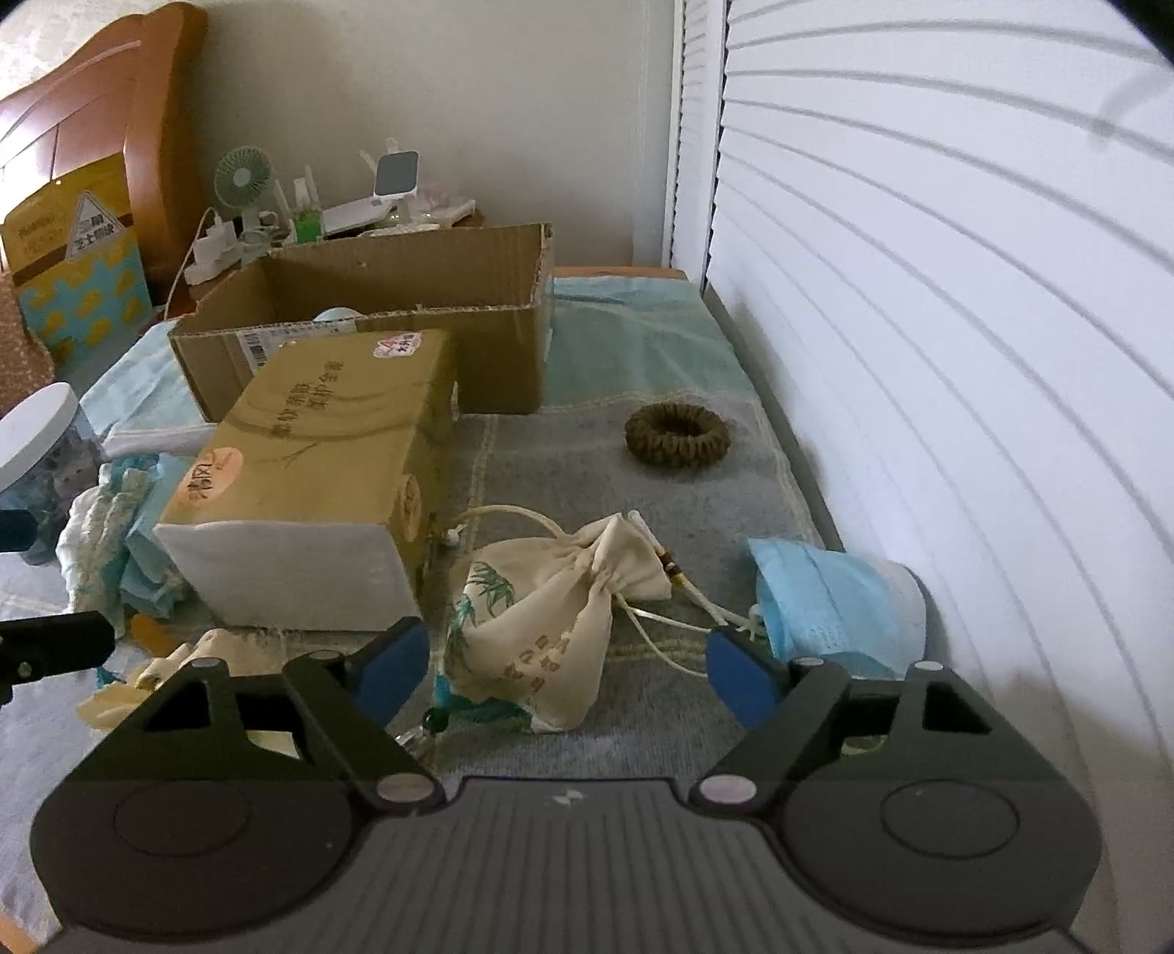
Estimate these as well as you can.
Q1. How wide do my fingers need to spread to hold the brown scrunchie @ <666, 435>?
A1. 4.7 centimeters

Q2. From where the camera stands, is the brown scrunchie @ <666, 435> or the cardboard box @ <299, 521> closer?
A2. The cardboard box

